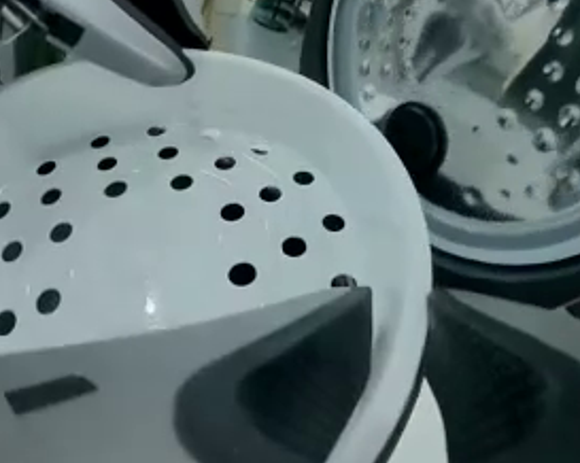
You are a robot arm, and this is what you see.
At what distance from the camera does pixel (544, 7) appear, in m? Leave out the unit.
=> 0.09
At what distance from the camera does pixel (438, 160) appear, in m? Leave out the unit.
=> 0.17
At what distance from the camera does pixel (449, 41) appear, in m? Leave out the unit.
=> 0.14
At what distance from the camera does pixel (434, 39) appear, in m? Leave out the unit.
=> 0.14
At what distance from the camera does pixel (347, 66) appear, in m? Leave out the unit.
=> 0.20
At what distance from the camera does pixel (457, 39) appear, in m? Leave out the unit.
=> 0.13
